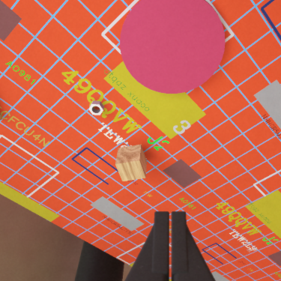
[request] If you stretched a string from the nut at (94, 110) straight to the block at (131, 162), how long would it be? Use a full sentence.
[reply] The nut at (94, 110) and the block at (131, 162) sit about 6.8 centimetres from each other.
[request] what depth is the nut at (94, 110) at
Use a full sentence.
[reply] The nut at (94, 110) appears at a camera distance of 31.9 centimetres.
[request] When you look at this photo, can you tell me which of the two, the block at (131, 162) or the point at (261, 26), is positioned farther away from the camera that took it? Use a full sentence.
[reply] As for the block at (131, 162) and the point at (261, 26), the farther away is the block at (131, 162).
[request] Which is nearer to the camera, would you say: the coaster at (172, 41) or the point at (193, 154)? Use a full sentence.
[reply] Comparing the coaster at (172, 41) with the point at (193, 154), the nearer to the camera is the coaster at (172, 41).
